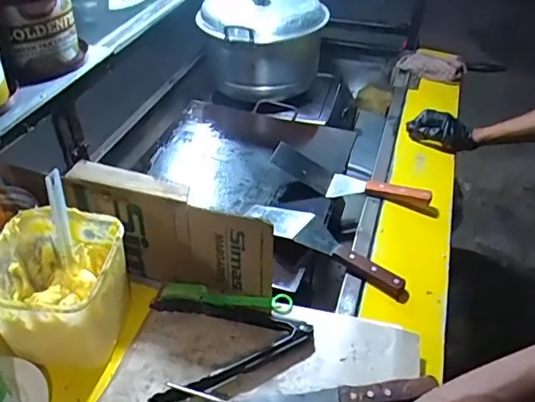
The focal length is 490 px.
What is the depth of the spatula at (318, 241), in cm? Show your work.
Edges: (252, 206), (405, 283)
Actual size ≈ 28.8 cm
Size in pixels = √((405 - 252)² + (283 - 206)²) = 171 px
Depth = focal length × actual size / size in pixels = 490 × 28.8 / 171 = 82.5 cm
